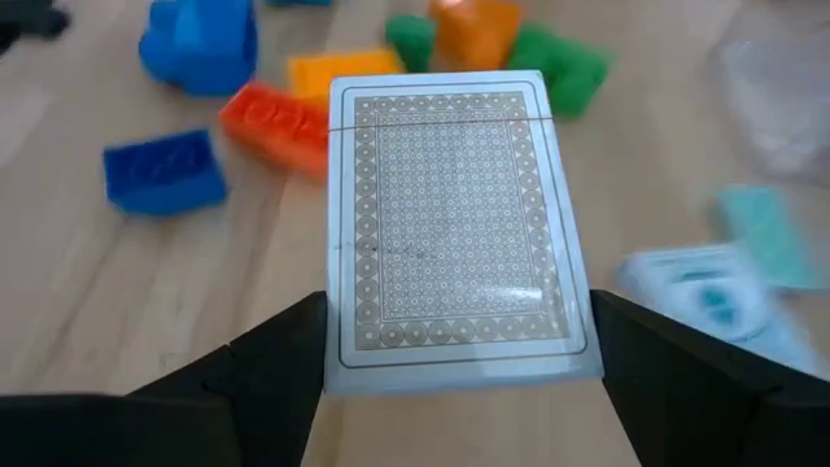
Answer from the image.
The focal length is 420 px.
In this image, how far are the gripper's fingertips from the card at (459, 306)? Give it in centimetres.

1.0cm.

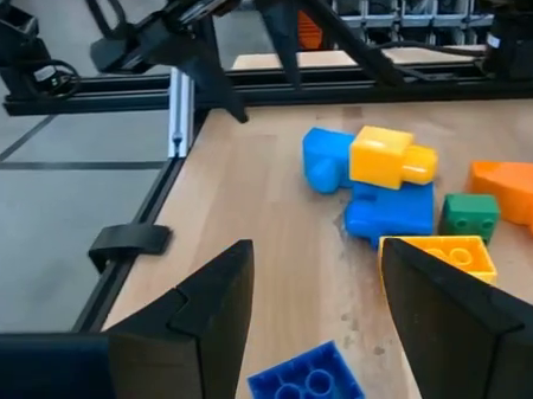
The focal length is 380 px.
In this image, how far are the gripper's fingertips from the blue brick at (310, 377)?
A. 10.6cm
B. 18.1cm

A

